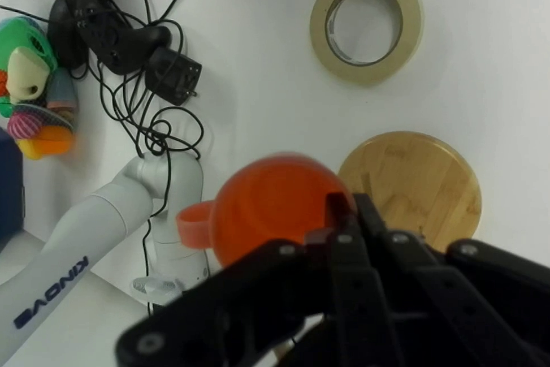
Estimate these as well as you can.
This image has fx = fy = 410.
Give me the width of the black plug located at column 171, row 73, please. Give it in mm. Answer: 67 millimetres.
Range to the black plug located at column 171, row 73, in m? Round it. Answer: 0.52 metres.
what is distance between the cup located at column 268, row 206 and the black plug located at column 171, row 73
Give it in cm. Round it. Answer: 39 centimetres.
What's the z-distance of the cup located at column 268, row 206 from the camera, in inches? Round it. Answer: 7 inches.
